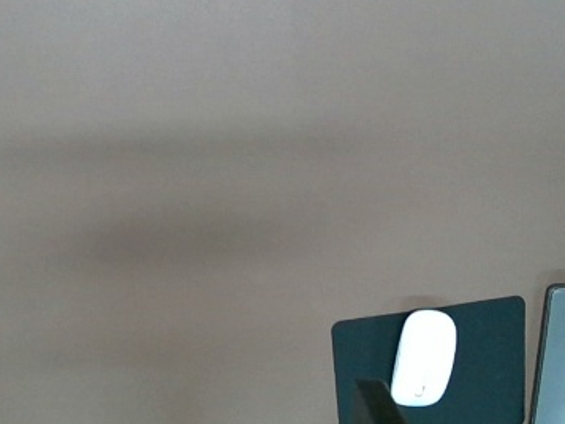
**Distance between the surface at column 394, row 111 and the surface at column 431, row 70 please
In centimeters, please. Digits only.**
5

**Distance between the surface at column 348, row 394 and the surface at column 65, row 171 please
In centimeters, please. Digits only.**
38

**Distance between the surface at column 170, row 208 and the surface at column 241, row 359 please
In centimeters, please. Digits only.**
18

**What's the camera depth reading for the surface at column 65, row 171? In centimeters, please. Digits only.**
56

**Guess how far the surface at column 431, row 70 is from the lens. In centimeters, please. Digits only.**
59

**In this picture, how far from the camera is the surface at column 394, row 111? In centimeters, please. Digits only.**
60

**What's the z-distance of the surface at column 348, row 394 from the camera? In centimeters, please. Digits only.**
69

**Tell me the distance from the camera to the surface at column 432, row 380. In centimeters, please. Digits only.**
68

